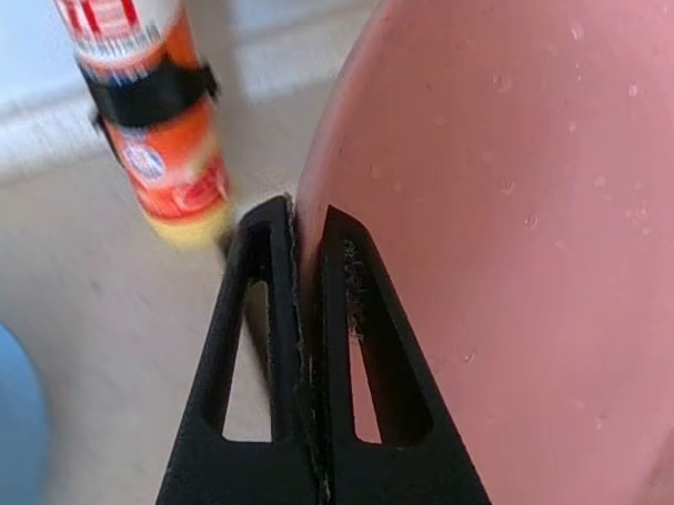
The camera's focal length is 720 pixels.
checking depth order, the spot at (x=82, y=171) or the spot at (x=167, y=321) nearer the camera?
the spot at (x=167, y=321)

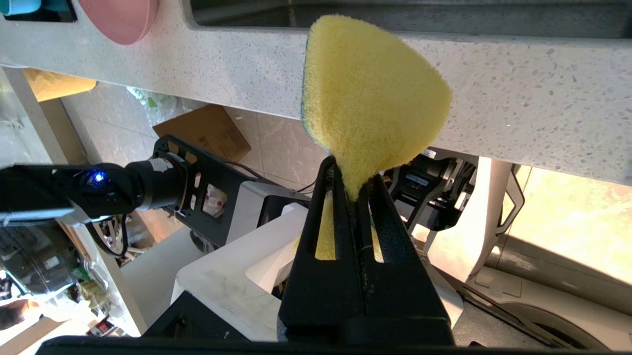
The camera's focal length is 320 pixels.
checking depth order, the spot at (x=501, y=220) or the spot at (x=160, y=298) nearer the camera?
the spot at (x=501, y=220)

